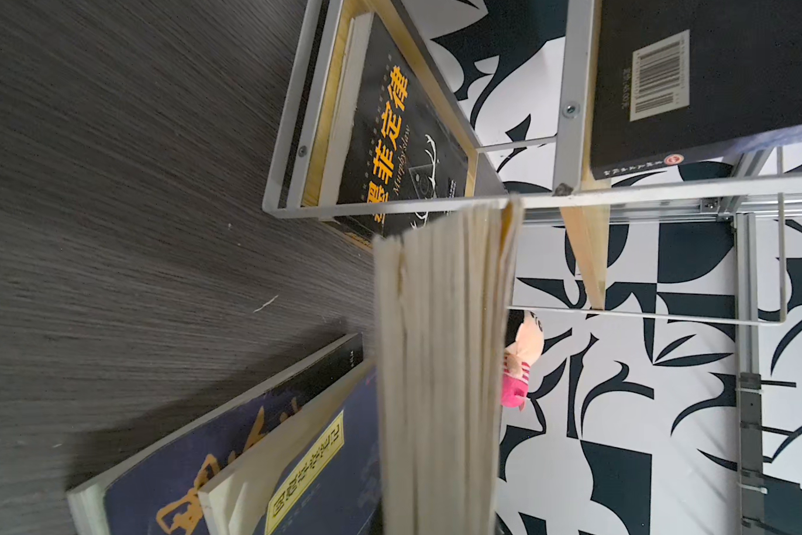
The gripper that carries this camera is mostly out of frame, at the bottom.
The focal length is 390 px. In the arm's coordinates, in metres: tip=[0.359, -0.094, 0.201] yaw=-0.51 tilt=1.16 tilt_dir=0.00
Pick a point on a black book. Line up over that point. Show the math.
Black book: pixel (393, 157)
Spot straight below the gripper: (52, 412)
Error right in the image ≈ 0.192 m
Error up in the image ≈ 0.152 m
Image right, in the arm's axes = (cos(yaw), sin(yaw)) = (cos(-0.51), sin(-0.51)) = (0.873, -0.488)
Image up, in the arm's axes = (-sin(yaw), cos(yaw)) = (0.488, 0.873)
Move = error right × image right + error up × image up = 0.192 × (0.873, -0.488) + 0.152 × (0.488, 0.873) = (0.242, 0.039) m
New position = tip + move = (0.359, -0.094) + (0.242, 0.039) = (0.601, -0.055) m
Distance to move = √(0.242² + 0.039²) = 0.245 m
Lined up before the move (within 0.02 m)? 0.245 ≥ 0.02, so no
